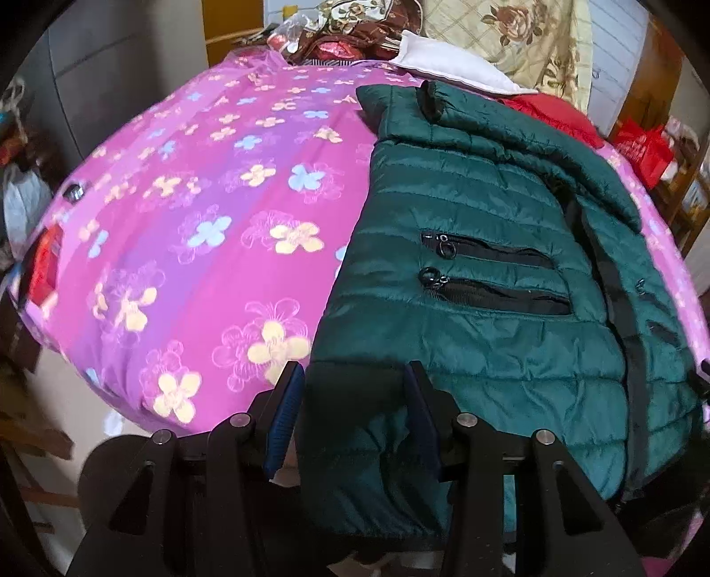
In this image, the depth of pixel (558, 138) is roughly 22.5 cm.
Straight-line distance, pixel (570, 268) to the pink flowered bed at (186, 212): 34.9 cm.
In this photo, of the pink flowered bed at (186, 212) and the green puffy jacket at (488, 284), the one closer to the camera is the green puffy jacket.
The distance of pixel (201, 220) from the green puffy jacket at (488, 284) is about 24.3 cm.
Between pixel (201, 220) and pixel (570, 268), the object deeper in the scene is pixel (201, 220).
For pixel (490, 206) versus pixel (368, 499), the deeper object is pixel (490, 206).
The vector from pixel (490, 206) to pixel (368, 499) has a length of 22.8 cm.
